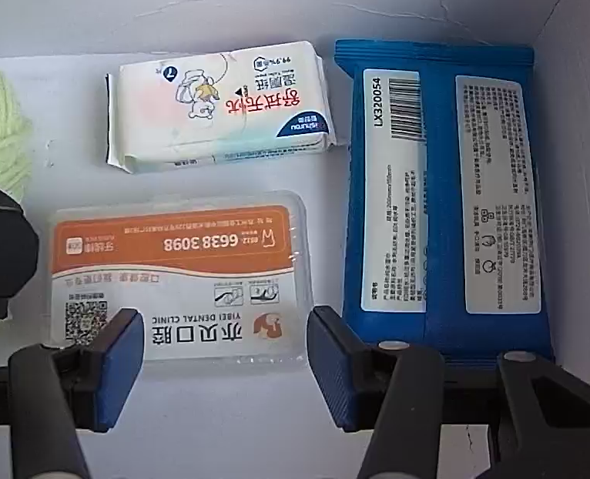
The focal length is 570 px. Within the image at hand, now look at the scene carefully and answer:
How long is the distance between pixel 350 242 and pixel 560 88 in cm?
9.9

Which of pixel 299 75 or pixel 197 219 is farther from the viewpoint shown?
pixel 299 75

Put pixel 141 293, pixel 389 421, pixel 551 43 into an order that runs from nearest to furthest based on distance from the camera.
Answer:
pixel 389 421 → pixel 141 293 → pixel 551 43

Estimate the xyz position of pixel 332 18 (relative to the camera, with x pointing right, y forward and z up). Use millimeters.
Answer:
(16, 210, 85)

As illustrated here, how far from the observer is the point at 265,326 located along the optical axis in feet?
0.574

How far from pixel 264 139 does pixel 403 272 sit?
68 mm

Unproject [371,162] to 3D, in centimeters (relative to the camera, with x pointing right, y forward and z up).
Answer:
(2.7, 20.0, 2.7)

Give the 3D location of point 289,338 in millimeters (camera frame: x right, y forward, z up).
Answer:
(-1, 174, -30)

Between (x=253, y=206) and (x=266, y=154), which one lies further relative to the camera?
(x=266, y=154)

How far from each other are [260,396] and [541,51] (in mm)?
172

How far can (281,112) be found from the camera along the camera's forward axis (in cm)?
20.6

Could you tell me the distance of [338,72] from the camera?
22.4 centimetres

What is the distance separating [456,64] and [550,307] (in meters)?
0.099

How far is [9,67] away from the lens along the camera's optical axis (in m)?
0.233

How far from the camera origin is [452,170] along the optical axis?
0.202 meters

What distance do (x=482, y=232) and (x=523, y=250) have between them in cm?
1.7

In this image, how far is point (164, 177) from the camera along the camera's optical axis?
219mm

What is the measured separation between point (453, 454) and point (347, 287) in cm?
6.8

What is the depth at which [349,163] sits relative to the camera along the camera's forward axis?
0.220 meters

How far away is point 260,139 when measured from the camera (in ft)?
0.670

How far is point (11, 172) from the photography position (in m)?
0.178

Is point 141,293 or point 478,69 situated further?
point 478,69

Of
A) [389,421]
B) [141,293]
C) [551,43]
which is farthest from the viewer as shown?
[551,43]
